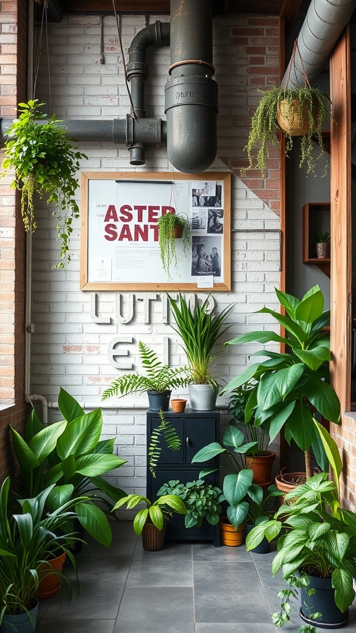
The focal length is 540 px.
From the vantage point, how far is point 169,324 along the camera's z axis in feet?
12.3

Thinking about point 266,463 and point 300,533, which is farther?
point 266,463

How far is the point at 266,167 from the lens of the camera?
149 inches

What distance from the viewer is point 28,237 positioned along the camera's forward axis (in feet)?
12.1

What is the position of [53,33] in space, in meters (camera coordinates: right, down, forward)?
(-0.86, -1.97, 3.78)

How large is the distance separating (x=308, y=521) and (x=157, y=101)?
2.86 m

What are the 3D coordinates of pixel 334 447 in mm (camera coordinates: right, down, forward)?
(775, 650, 2691)

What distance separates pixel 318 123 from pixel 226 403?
6.12ft

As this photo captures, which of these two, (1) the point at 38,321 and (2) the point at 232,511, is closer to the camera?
(2) the point at 232,511

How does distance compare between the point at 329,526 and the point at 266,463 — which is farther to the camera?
the point at 266,463

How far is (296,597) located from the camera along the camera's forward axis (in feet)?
8.35

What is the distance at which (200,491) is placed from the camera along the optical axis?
10.6 feet

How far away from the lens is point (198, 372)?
348 centimetres

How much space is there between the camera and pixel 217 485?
3.39 m

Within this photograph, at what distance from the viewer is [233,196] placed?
12.4 feet

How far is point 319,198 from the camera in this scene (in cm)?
395

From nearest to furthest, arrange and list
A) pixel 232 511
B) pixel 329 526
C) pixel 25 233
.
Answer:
pixel 329 526 < pixel 232 511 < pixel 25 233

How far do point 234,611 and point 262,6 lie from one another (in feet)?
12.1

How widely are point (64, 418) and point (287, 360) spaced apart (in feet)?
4.64

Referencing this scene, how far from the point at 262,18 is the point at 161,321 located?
221 cm

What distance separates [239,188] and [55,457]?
214 centimetres

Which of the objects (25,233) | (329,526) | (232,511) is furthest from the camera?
(25,233)

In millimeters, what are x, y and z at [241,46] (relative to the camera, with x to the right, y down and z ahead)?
(443, -1870, 3771)
